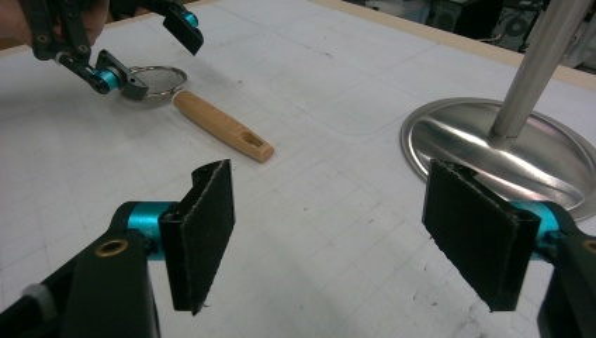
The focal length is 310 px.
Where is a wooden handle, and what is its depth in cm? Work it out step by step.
Position in the image: (197, 109)
Edge pixels: (216, 135), (230, 115)
Size in the image = sqrt((230 - 216)**2 + (135 - 115)**2) = 24 px
Actual size ~ 2.1 cm
Depth = focal length * actual size / size in the image = 310 * 2.1 / 24 = 27.1 cm
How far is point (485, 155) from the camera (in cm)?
22.9
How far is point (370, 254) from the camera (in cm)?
18.4
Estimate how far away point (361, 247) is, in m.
0.187
